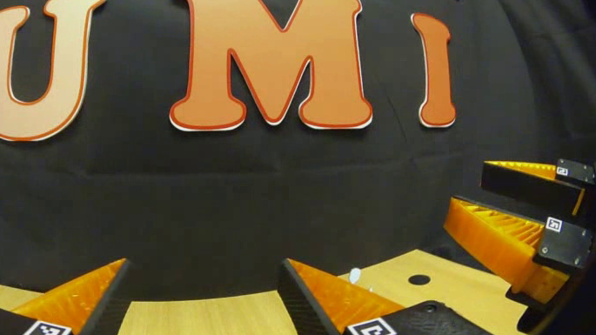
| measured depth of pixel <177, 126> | 386 mm |
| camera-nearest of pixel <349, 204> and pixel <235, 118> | pixel <235, 118> |
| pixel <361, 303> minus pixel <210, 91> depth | -307 mm |
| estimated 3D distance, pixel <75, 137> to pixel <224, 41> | 299 mm |
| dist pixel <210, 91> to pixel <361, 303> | 392 mm |
